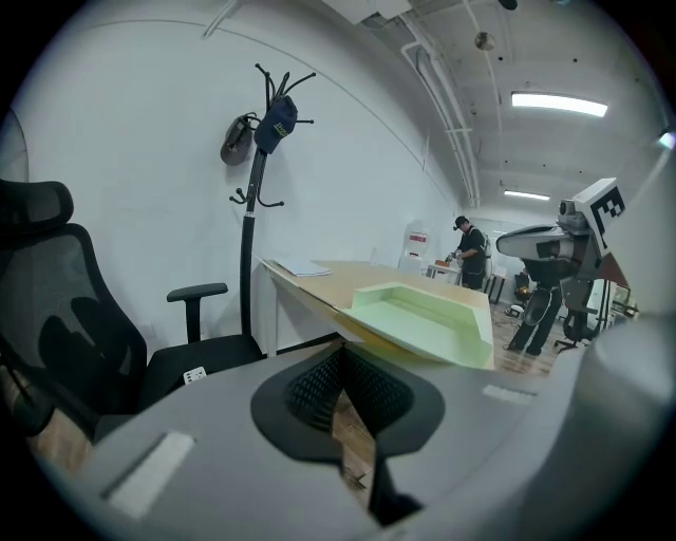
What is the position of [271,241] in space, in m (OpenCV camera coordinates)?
(-0.375, -0.154, 0.845)

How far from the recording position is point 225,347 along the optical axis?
1.783 ft

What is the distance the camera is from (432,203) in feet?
7.249

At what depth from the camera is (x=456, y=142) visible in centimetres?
160.2

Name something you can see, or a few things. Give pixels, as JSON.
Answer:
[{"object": "green cabinet", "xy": [424, 314]}]

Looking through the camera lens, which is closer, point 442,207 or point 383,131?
point 383,131

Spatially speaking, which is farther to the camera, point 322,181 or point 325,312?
point 322,181

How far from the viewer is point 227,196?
635 millimetres

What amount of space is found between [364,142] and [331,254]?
37.80 inches

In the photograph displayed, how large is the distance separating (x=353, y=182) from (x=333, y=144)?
31.0cm

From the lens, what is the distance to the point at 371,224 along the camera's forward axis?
1.364 meters

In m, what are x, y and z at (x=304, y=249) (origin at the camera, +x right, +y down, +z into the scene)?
(-0.220, -0.122, 1.000)

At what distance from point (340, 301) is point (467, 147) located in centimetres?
293.9

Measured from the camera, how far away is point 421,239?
5.609 ft

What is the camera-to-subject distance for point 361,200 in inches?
48.07

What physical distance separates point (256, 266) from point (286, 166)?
58.6 centimetres

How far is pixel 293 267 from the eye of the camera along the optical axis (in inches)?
27.67

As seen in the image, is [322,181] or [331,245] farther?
[331,245]
